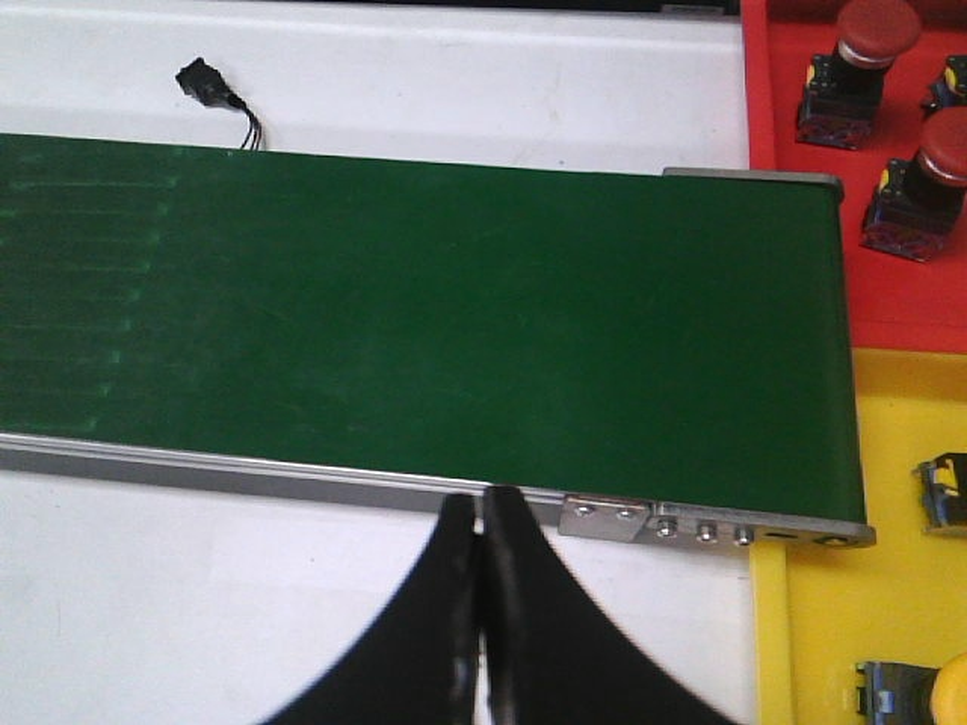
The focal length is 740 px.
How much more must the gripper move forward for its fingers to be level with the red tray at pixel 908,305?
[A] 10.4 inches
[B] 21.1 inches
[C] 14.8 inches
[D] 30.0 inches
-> A
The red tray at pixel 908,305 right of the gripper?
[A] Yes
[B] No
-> A
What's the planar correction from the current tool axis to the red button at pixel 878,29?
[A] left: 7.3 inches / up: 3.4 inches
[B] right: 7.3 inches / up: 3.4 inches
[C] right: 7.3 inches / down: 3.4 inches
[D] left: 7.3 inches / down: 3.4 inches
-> B
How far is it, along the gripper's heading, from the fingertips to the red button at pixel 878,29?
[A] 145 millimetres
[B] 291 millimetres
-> B
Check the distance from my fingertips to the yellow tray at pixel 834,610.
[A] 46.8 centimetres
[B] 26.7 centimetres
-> B
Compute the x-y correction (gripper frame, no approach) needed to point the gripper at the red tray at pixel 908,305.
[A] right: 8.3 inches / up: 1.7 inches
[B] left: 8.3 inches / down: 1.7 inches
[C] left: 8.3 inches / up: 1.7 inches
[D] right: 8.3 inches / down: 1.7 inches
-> D
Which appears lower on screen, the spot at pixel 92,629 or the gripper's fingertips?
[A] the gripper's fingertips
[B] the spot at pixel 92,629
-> B
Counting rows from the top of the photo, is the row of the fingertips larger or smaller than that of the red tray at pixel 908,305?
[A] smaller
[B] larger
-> B
